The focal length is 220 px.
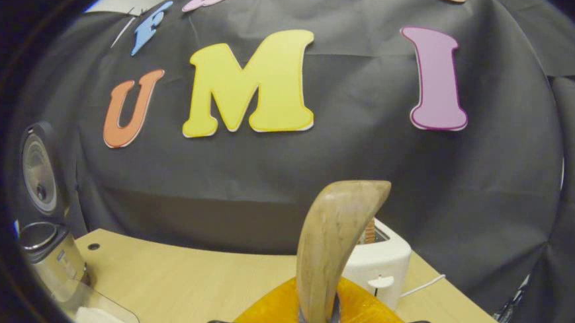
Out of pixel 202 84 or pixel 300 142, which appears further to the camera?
pixel 202 84

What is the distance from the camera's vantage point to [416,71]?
38.8cm

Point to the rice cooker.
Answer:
(52, 254)

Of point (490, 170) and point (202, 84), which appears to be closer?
point (490, 170)

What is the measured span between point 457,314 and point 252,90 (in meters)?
0.676

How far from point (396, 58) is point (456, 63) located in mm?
164

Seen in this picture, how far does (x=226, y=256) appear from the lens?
0.515 metres

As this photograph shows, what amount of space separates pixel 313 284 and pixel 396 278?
0.221 meters

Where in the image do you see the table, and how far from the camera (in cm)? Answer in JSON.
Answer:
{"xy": [194, 281], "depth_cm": 38.4}

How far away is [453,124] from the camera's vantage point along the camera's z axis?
375 mm

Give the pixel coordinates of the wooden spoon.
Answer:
(330, 248)

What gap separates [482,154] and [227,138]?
0.624 meters

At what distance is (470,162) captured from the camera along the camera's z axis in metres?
0.386

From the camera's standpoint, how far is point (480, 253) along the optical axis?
356 mm

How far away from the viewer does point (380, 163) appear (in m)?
0.435

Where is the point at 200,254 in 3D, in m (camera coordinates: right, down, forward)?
(-0.255, 0.281, 0.523)

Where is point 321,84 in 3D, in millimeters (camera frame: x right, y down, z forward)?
(69, -199, 457)

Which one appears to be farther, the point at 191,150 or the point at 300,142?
the point at 191,150

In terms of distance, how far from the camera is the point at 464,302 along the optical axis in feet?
0.684

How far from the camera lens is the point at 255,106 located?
497 millimetres

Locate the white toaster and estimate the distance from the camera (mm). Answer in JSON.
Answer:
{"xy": [383, 261], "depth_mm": 219}
